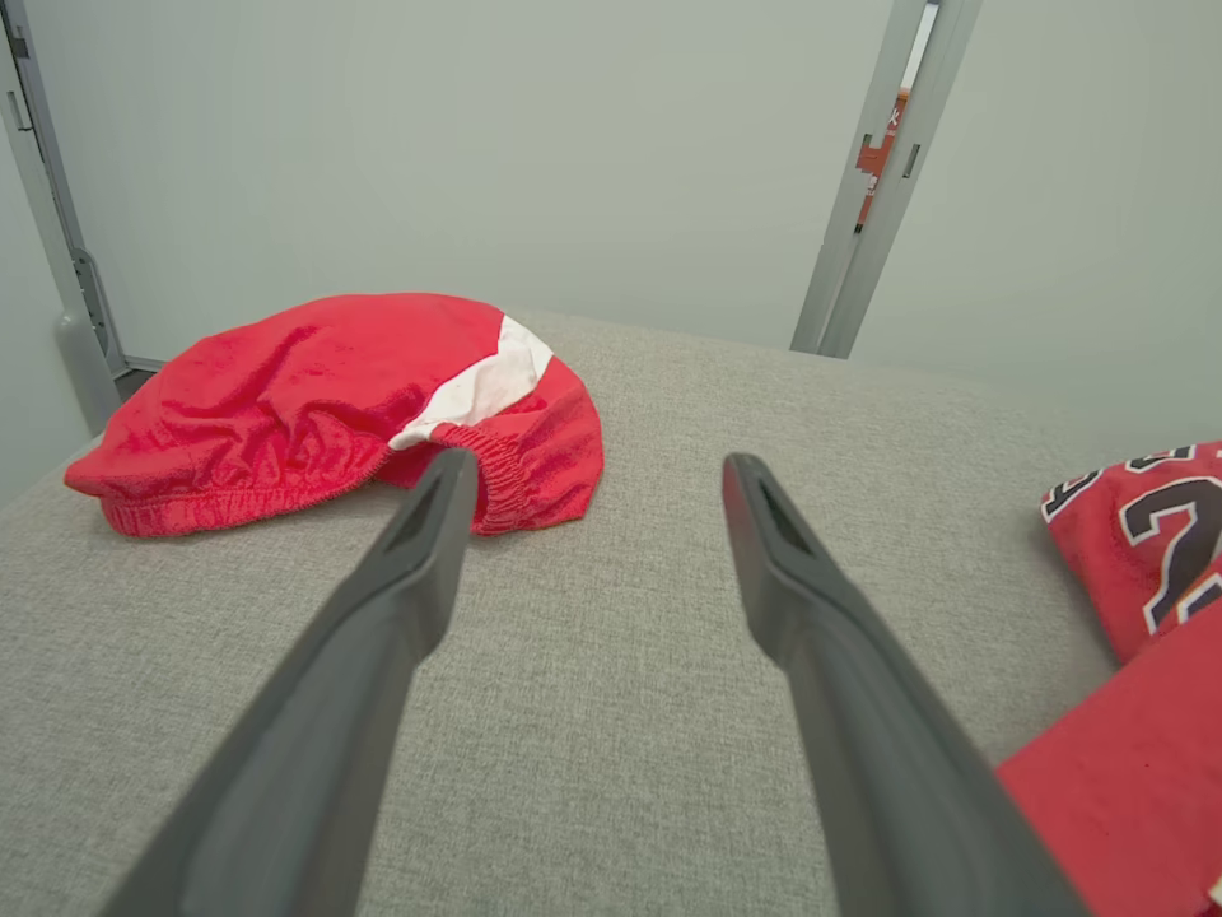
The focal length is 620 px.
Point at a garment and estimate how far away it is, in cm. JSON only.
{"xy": [309, 405], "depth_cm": 27.5}
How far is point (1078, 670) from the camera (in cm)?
23.3
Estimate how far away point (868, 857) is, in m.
0.056
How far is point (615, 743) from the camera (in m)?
0.197
